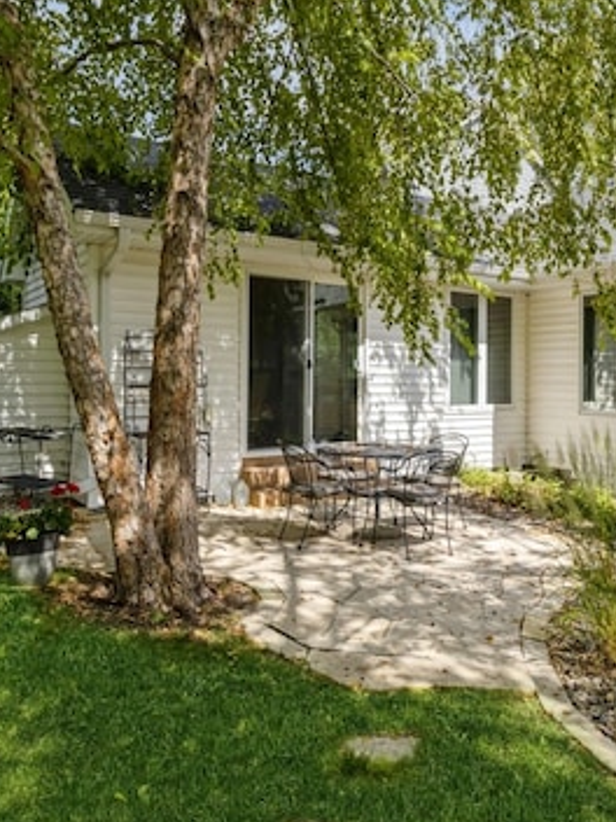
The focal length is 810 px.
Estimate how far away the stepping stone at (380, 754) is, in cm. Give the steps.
Edges: (341, 751), (417, 753)
Real size ≈ 32.1 cm
Size in the image = sqrt((417 - 341)^2 + (753 - 751)^2) = 76 px
Depth = focal length * real size / size in the image = 810 * 32.1 / 76 = 342.1 cm
